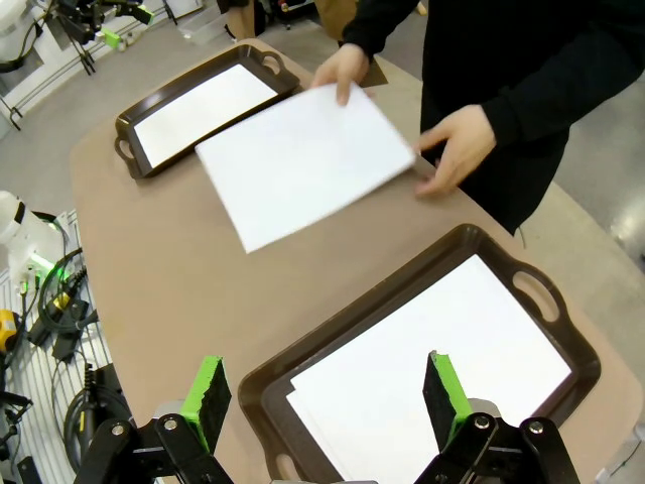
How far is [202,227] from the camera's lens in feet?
1.882

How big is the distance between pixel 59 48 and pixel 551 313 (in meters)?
4.764

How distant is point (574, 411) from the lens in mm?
333

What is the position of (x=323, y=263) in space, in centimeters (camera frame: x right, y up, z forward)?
(-0.2, -1.4, 51.0)

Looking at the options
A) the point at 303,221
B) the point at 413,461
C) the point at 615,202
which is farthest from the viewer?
the point at 615,202

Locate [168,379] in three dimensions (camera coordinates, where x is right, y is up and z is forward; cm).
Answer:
(-21.8, -17.6, 45.7)

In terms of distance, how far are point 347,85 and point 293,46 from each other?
7.578ft

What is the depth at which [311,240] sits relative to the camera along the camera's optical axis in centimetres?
53.2

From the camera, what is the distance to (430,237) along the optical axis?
1.661ft

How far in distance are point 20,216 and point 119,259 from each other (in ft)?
1.166

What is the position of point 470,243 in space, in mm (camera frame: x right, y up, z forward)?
(202, 14, 476)

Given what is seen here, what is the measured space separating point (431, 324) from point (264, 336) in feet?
0.716

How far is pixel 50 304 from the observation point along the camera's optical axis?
0.675m

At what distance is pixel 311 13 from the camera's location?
2.694m

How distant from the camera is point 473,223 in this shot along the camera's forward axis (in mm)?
507

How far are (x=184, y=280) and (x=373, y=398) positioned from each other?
32.6cm

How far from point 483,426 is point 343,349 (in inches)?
14.14

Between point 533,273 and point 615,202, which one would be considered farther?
point 615,202

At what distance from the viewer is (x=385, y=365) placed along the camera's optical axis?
1.391 ft

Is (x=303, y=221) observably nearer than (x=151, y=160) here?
Yes

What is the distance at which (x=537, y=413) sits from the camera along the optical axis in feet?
1.185

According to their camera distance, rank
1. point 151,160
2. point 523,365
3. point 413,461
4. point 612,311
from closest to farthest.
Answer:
1. point 413,461
2. point 523,365
3. point 151,160
4. point 612,311

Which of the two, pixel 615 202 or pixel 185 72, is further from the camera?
pixel 615 202
